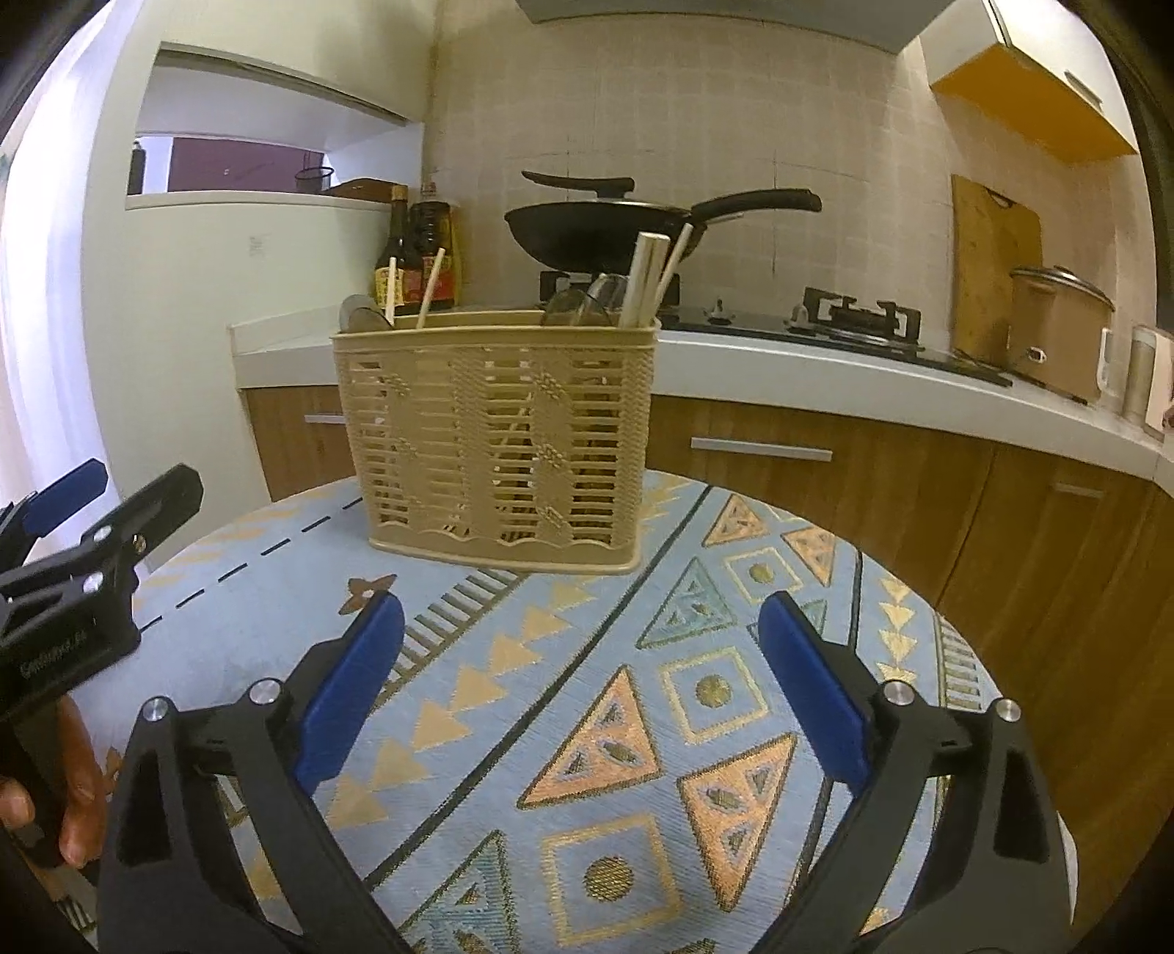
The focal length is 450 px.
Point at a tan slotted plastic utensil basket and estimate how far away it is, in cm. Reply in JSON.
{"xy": [499, 435], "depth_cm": 23.7}
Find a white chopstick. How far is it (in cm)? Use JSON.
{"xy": [417, 319], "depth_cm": 28.0}
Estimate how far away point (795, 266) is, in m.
0.827
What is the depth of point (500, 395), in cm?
22.7
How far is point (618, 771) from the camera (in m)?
0.154
